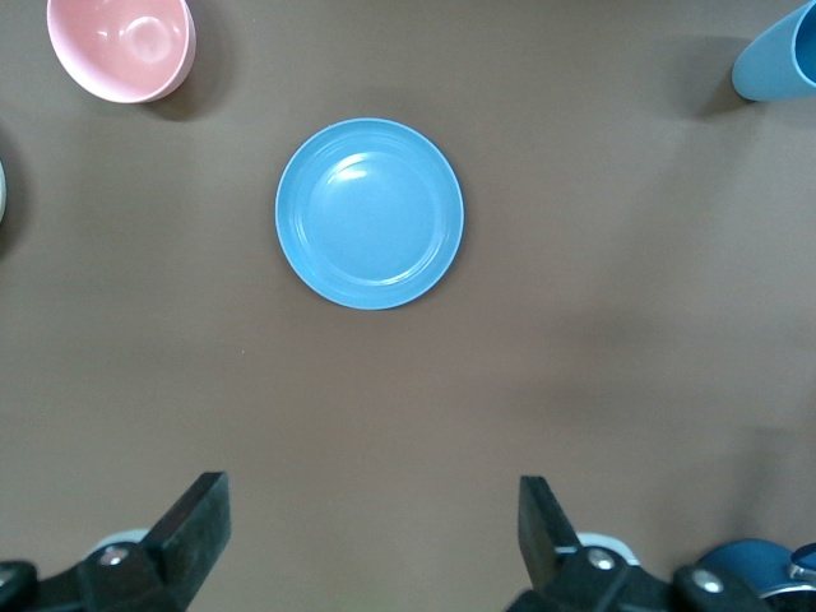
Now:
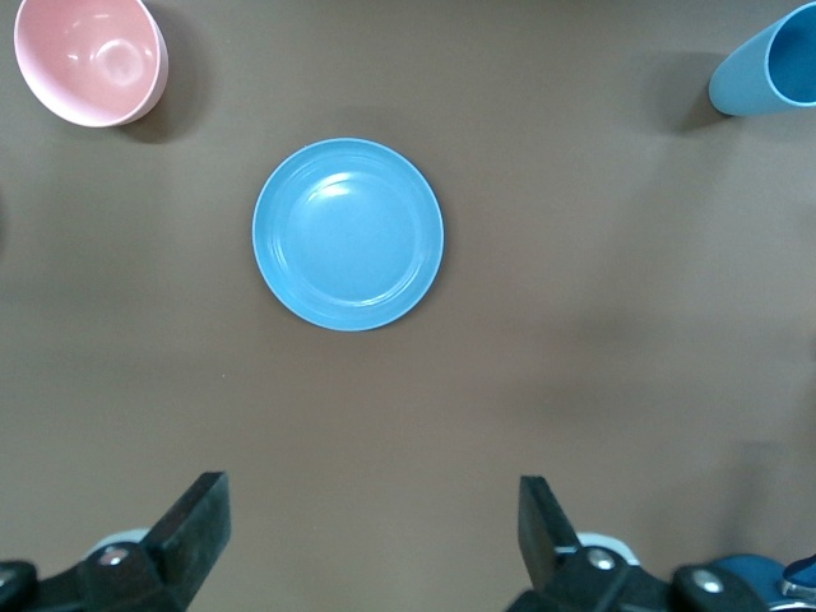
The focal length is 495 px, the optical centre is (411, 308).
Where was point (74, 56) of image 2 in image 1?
[104, 33]
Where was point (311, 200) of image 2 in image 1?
[333, 180]
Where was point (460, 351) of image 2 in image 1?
[477, 332]
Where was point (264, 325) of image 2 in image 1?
[284, 303]
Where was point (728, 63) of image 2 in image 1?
[753, 47]
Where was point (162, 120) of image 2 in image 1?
[188, 98]
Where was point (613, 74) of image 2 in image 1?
[636, 58]
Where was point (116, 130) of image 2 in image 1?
[143, 107]
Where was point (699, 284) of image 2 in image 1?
[715, 270]
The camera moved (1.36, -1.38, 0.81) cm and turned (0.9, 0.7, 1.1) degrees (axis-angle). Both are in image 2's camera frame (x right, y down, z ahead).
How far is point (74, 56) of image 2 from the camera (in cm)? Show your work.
In image 1: (104, 33)
Lens distortion: small
With the camera's turn undone = (104, 33) rotated by (-0.9, -0.7, -1.1) degrees = (93, 47)
Shift in x = 93 - 74 = 19 px
Pixels from centre = 93 - 411 = -318 px
Depth = (focal length * move right - pixels from centre * move ahead) / shift = (495 * 1.36 - (-318) * 0.81) / 19 = (673.2 - (-257.58)) / 19 = 930.78 / 19 = 49.0 cm
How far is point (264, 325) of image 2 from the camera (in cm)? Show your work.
In image 1: (284, 303)
Lens distortion: small
With the camera's turn undone = (284, 303) rotated by (-0.9, -0.7, -1.1) degrees = (278, 313)
Shift in x = 278 - 264 = 14 px
Pixels from centre = 278 - 411 = -133 px
Depth = (focal length * move right - pixels from centre * move ahead) / shift = (495 * 1.36 - (-133) * 0.81) / 14 = (673.2 - (-107.73)) / 14 = 780.93 / 14 = 55.8 cm
